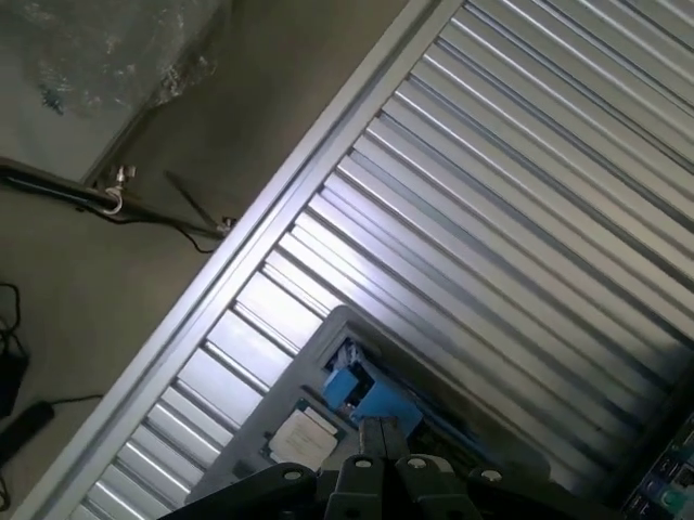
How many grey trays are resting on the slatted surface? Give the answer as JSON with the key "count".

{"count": 1}

please estimate depth for the spot seen at (367, 401)
Tell me briefly.

I'd say 18.6 centimeters.

Note to self: check how much farther pixel (218, 159) is from the camera than pixel (119, 452). Tell me briefly.

Approximately 85.7 centimeters.

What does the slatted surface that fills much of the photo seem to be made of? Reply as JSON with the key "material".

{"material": "metal"}

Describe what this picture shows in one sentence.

A black gripper is over a grey tray holding a blue part and a pale square piece, on a shiny slatted metal surface, with cables and clear plastic off to the left.

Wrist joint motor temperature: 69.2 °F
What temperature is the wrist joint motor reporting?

69.2 °F

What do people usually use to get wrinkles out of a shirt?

A clothes iron

